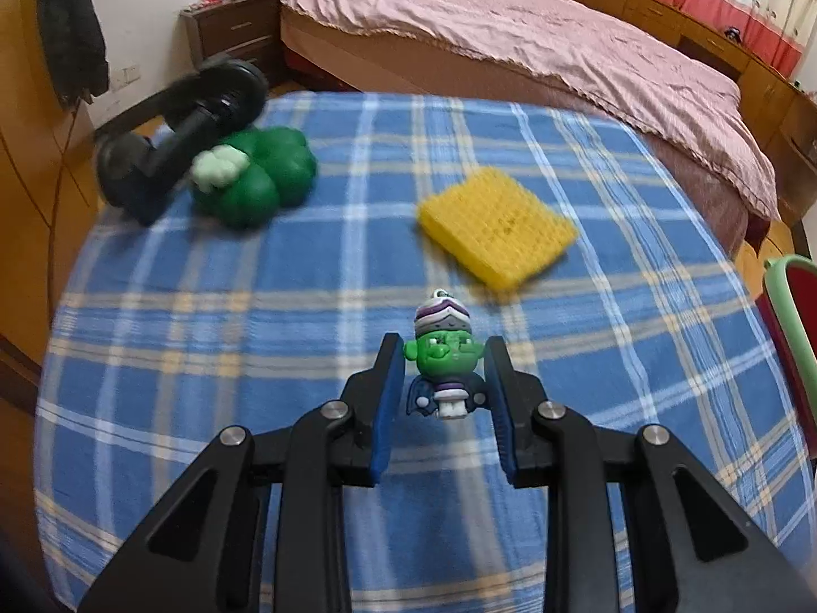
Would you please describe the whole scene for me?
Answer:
A black gripper reaches over a table covered with a blue plaid cloth, with a small green-faced figurine between its fingers. Further back on the table are a yellow sponge-like block, a rounded green object with a pale patch, and a black object at the left edge. Behind the table there is a bed with a pink cover, along with wooden furniture.
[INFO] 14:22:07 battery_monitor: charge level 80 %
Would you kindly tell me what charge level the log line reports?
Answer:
The reported charge level is 80%.
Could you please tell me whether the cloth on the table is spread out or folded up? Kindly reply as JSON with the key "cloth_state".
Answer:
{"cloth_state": "spread out"}
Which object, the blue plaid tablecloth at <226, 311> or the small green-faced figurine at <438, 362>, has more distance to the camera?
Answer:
the blue plaid tablecloth
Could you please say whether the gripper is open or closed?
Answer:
Partly open, around a figurine.
